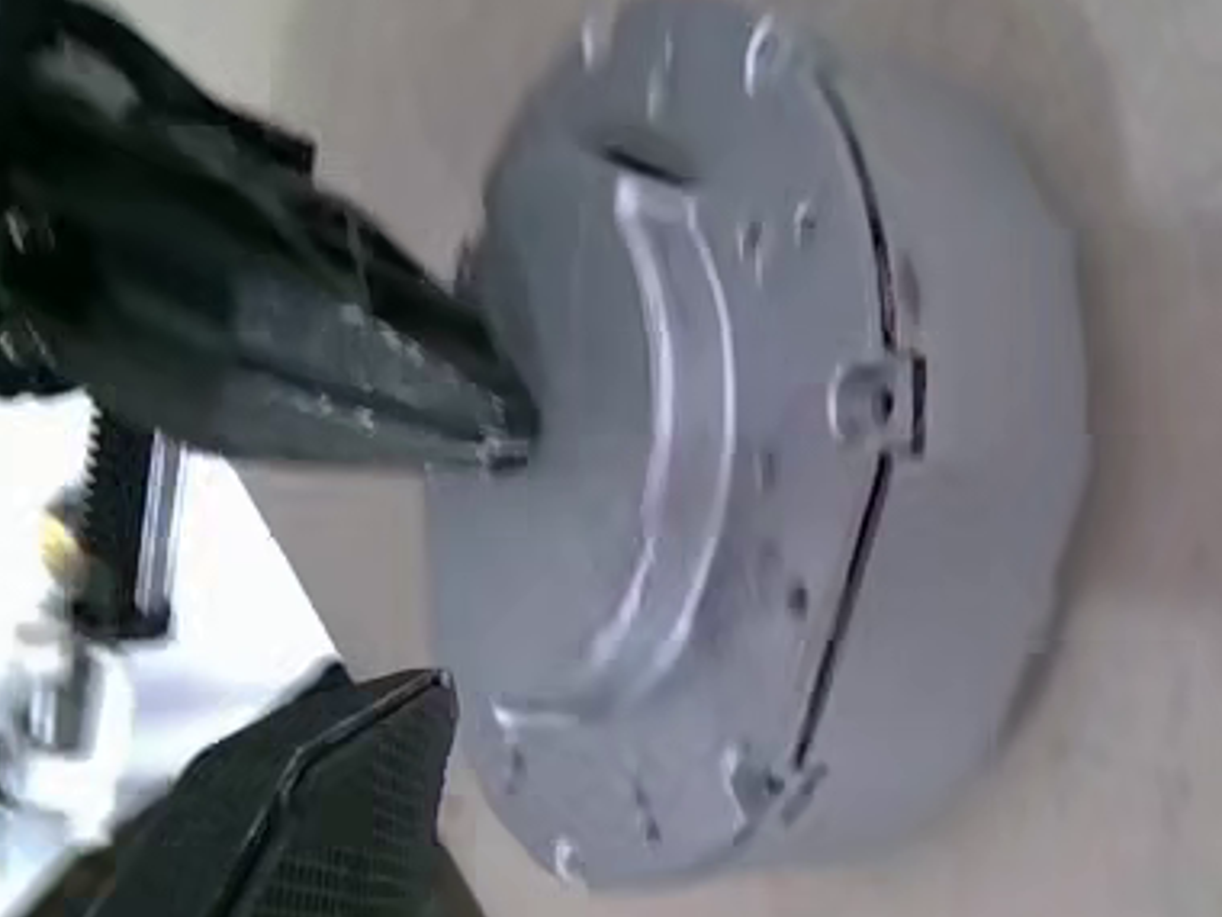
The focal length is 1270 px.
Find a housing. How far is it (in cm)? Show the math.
Pixel: (963, 490)
Edges: (689, 872), (832, 51)
Apparent size = sqrt((832 - 689)^2 + (872 - 51)^2) = 833 px
Actual size: about 7.5 cm
Depth = focal length * actual size / apparent size = 1270 * 7.5 / 833 = 11.4 cm
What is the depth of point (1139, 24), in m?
0.118
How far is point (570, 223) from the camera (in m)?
0.125
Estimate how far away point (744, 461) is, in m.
0.109
